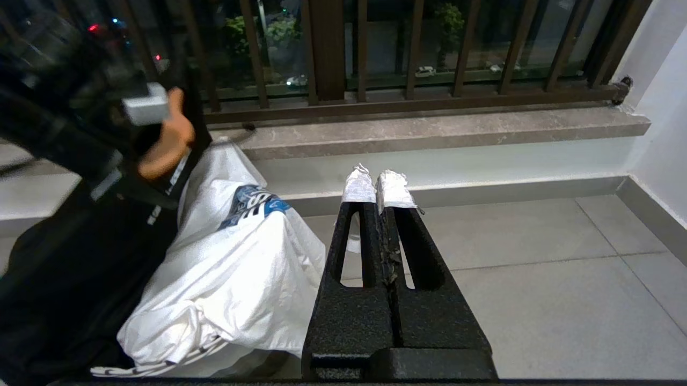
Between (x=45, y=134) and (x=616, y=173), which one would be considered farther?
(x=616, y=173)

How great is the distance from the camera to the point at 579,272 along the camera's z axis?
0.87 metres

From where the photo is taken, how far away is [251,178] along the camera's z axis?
2.385 feet

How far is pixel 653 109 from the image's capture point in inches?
34.65

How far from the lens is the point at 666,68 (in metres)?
0.81

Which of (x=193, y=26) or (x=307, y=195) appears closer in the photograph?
(x=193, y=26)

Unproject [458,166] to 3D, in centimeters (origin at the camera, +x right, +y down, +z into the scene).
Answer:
(31.2, -7.0, 97.1)

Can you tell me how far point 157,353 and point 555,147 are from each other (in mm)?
1007

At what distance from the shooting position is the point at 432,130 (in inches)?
35.08

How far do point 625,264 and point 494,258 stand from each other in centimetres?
33.1

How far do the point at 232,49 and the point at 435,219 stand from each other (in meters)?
0.71

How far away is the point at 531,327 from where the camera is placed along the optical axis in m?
0.77

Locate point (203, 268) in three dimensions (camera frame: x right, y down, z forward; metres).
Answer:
(-0.209, 0.113, 0.512)

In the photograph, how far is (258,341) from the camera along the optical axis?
48.8cm

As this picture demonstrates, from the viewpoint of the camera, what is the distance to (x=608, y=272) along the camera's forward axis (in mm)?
872

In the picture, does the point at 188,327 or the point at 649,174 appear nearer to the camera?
the point at 188,327

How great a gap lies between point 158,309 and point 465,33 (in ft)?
2.71
